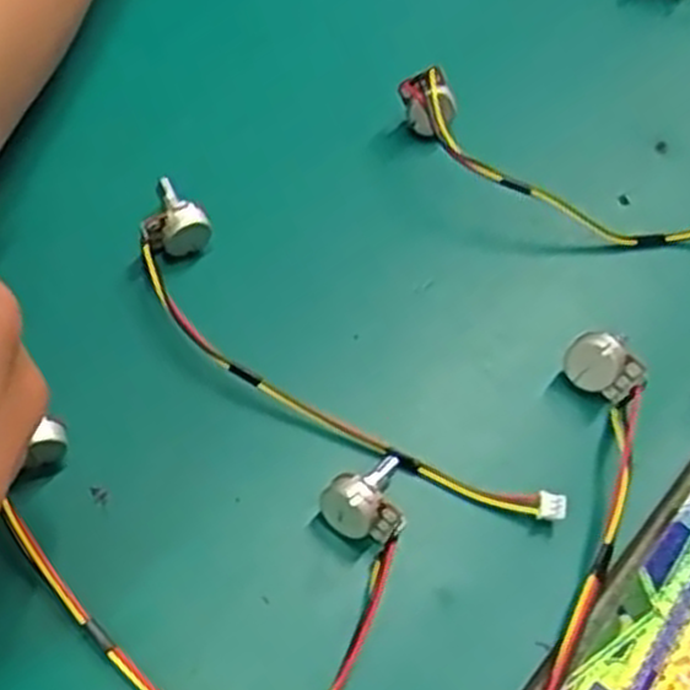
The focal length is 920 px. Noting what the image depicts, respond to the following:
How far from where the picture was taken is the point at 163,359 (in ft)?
0.915

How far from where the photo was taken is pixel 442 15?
484 mm

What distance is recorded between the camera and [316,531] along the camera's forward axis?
0.828 ft

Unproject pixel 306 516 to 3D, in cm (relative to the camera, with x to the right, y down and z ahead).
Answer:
(-1.1, 4.8, 25.3)

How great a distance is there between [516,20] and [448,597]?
314 millimetres

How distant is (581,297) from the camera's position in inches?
12.66

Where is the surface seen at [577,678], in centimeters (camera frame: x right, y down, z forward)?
(5.6, 8.1, 22.6)

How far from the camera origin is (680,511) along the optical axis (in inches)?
10.16

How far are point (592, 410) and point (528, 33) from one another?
0.768ft

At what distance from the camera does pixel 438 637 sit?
24.1cm

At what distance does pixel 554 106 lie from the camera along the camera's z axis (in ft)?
1.471

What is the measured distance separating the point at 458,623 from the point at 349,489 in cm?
4.5

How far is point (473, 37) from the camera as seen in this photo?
1.560 feet

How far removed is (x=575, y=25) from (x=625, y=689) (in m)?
0.312

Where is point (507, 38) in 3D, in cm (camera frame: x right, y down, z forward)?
(7.4, -14.2, 46.7)

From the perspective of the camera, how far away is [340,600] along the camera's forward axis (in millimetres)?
243
